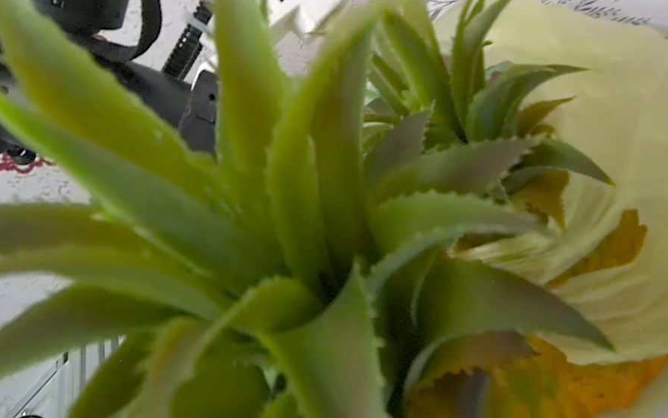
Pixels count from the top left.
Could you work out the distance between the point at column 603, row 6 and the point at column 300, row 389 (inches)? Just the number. 19.2
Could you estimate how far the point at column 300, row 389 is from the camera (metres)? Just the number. 0.075
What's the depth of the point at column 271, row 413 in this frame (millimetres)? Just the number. 88
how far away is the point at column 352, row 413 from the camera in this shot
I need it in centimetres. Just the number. 7.2
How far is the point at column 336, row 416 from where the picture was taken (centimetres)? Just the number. 7.2
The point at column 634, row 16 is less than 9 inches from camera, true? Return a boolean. False
